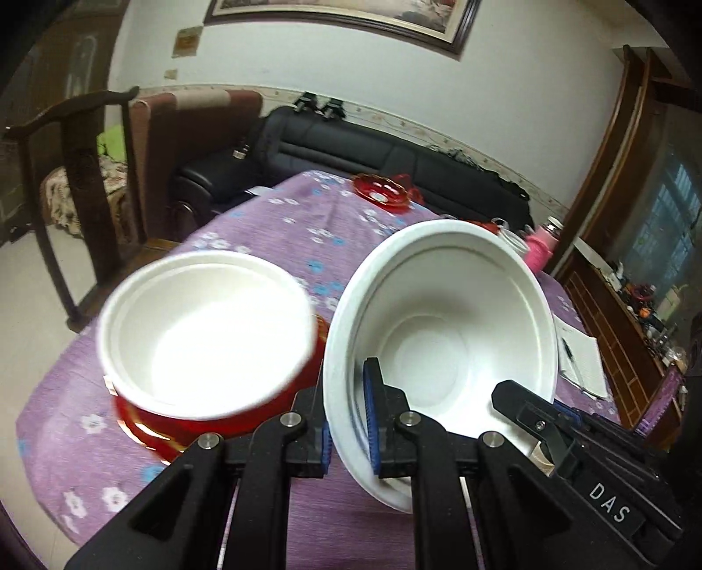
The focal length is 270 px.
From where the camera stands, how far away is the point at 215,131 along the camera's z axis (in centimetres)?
114.8

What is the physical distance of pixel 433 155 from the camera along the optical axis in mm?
1395

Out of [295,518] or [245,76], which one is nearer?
[295,518]

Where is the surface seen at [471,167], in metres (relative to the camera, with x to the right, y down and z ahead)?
(0.753, -0.800, 1.424)

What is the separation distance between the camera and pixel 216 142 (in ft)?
3.988

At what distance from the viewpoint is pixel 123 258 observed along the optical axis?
0.604 metres

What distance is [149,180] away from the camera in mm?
912

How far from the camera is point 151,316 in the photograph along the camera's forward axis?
15.9 centimetres

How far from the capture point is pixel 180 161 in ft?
3.391

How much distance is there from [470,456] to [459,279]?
0.091 m

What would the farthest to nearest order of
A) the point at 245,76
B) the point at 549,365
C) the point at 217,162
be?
the point at 245,76
the point at 217,162
the point at 549,365

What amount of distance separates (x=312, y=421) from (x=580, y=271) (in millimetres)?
1650

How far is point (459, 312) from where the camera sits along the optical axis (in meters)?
0.145

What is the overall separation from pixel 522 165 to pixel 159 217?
221.4cm

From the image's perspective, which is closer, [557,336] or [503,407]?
[503,407]

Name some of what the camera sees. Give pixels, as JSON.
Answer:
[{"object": "wooden chair", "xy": [83, 193]}]

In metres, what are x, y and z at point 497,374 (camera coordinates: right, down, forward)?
(0.088, 0.047, 0.139)

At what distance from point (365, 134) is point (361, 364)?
5.168 feet
